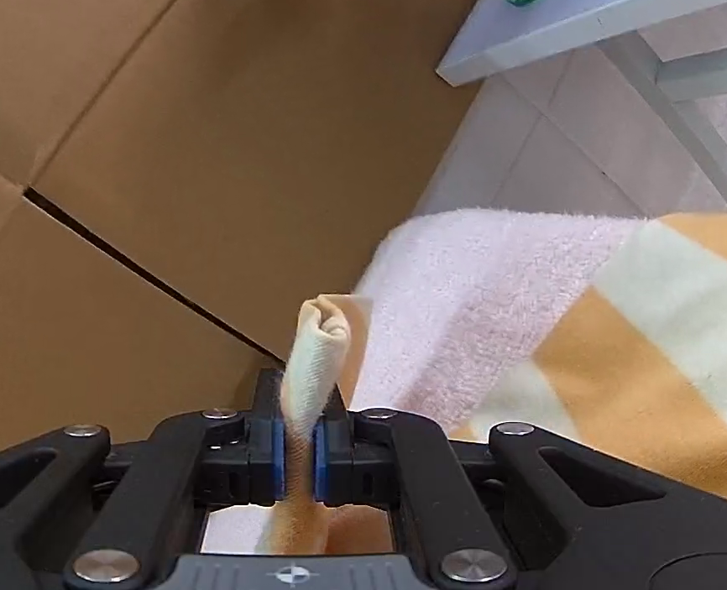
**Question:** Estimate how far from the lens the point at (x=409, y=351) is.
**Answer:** I'd estimate 22 centimetres.

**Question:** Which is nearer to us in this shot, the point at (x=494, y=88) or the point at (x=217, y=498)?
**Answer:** I'd say the point at (x=217, y=498).

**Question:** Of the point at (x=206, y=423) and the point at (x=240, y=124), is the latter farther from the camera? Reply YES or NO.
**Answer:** YES

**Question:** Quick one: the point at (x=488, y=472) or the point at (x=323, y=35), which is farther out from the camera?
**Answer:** The more distant is the point at (x=323, y=35).

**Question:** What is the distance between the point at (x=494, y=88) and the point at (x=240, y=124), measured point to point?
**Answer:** That's roughly 16 centimetres.

